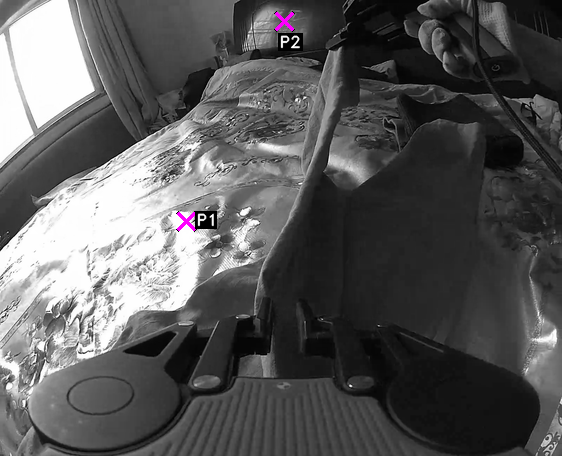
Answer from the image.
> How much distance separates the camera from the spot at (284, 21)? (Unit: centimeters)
88.4 cm.
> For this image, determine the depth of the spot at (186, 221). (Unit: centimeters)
37.1 cm.
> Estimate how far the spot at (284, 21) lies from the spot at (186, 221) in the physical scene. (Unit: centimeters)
112.9 cm.
